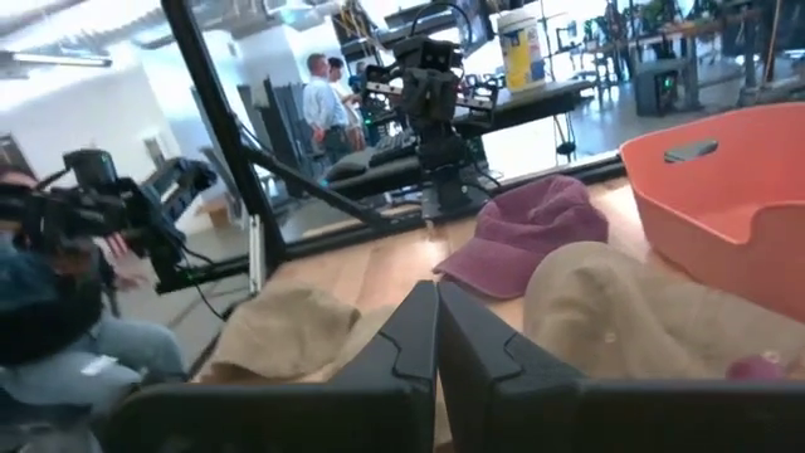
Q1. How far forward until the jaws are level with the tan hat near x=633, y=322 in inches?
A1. 6.2 inches or so.

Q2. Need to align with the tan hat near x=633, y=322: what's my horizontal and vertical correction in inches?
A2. I'd say 6.3 inches right and 4.4 inches down.

